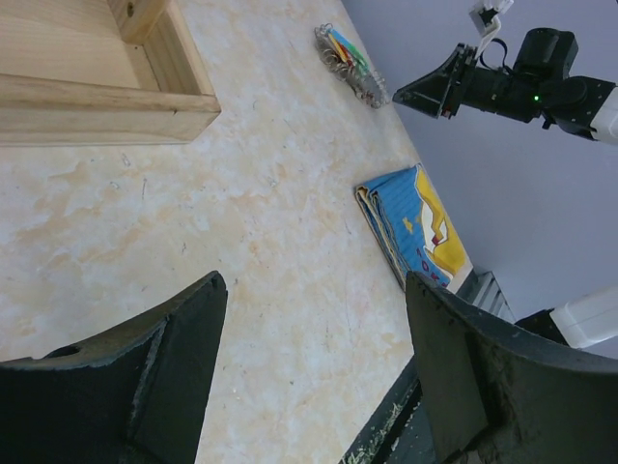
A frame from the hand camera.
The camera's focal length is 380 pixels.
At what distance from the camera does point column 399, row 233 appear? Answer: Measured from the camera, point column 399, row 233 is 53.2 centimeters away.
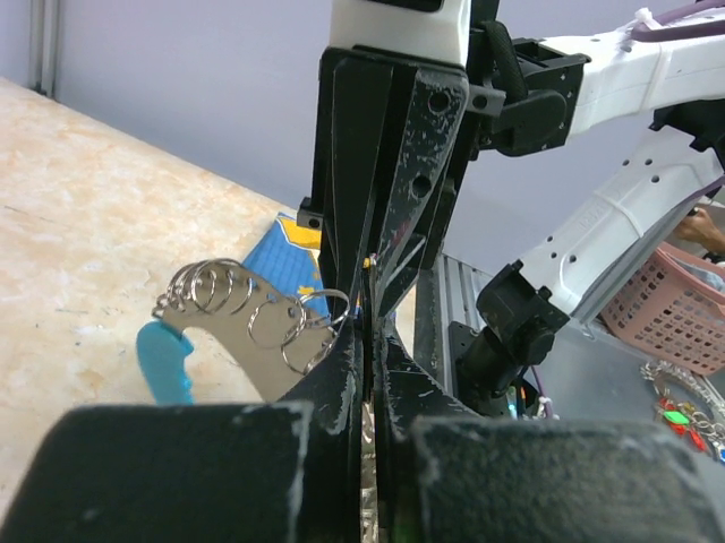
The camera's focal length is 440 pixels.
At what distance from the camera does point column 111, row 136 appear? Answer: Measured from the camera, point column 111, row 136 is 65.8 centimeters away.
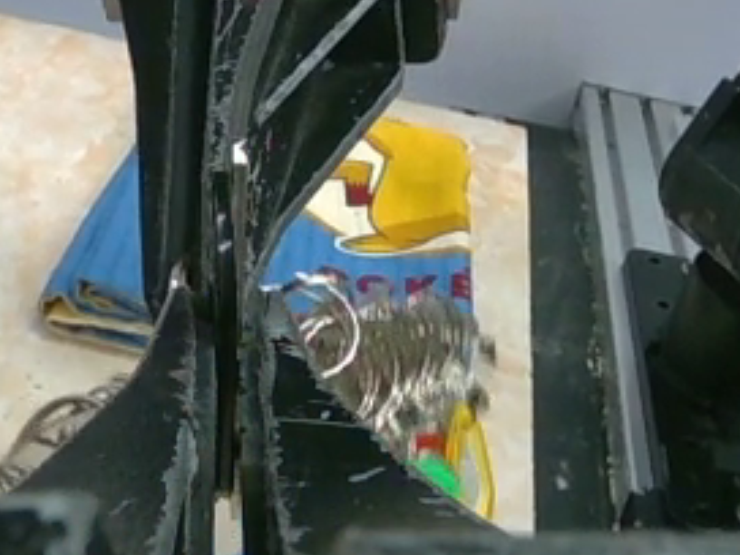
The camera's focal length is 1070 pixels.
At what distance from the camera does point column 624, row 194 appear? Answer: Measured from the camera, point column 624, row 194 is 67.8 centimeters away.
